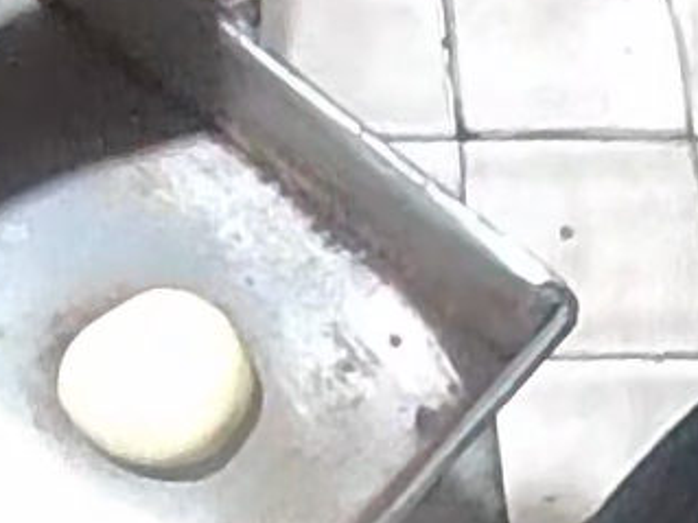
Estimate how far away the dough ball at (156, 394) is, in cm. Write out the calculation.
Opposite edges: (54, 384), (257, 384)
Actual size ≈ 6.7 cm
Size in the image = 257 − 54 = 203 px
Focal length ≈ 1330 px
Depth = focal length × actual size / size in the image = 1330 × 6.7 / 203 = 43.9 cm
